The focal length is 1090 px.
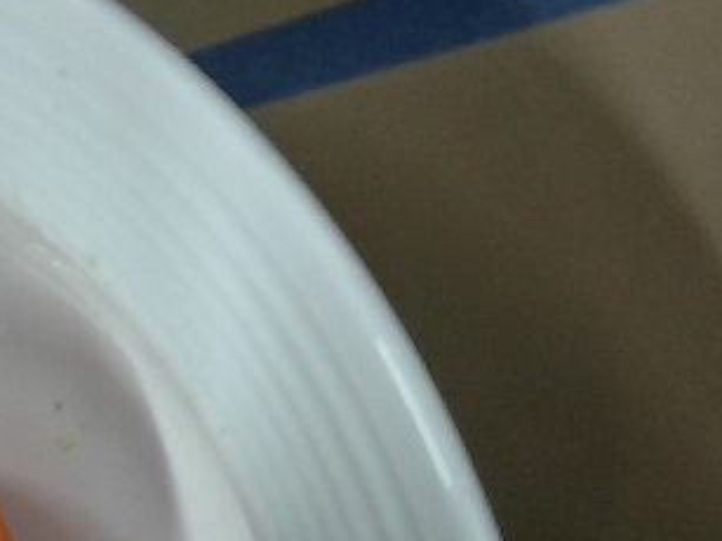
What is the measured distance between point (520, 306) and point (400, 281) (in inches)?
0.64

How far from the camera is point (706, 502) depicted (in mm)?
142

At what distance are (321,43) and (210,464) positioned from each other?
6.0 centimetres

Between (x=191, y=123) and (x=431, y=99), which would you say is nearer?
(x=191, y=123)

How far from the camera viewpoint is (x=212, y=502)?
154 mm

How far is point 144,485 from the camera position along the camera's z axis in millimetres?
160

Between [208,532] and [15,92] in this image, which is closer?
[15,92]

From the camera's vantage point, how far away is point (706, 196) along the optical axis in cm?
13.5

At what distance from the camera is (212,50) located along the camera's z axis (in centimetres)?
15.5

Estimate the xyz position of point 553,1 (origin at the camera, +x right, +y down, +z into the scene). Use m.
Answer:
(0.023, -0.033, 0.137)

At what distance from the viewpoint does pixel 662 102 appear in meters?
0.14

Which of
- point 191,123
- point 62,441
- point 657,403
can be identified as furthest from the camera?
point 62,441

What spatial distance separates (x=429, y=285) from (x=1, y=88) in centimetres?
6.1

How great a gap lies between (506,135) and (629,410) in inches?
1.49

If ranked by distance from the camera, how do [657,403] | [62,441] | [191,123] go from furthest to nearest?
[62,441] > [657,403] > [191,123]

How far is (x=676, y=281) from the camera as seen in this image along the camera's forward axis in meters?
0.14

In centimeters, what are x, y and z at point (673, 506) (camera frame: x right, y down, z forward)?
(3.9, 3.0, 14.3)

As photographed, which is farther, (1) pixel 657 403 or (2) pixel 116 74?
(1) pixel 657 403

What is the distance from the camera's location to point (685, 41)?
133 millimetres

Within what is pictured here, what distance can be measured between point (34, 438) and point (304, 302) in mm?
72

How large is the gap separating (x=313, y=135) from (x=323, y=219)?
0.125 feet

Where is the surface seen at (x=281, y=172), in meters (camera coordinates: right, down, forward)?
(-0.008, -0.010, 0.116)

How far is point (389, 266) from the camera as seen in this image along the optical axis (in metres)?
0.15
